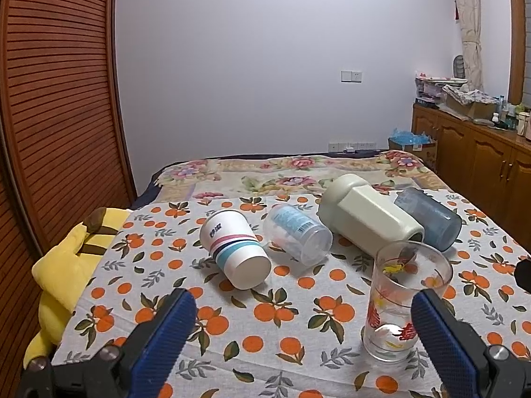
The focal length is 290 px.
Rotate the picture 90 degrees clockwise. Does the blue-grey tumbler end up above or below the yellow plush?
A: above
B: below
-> B
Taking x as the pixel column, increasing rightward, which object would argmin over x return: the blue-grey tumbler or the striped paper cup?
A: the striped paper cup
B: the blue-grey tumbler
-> A
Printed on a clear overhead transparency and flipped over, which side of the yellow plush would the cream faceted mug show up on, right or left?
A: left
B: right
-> A
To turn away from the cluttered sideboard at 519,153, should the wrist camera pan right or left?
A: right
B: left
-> B
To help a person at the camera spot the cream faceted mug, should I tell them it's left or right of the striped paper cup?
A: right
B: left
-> A
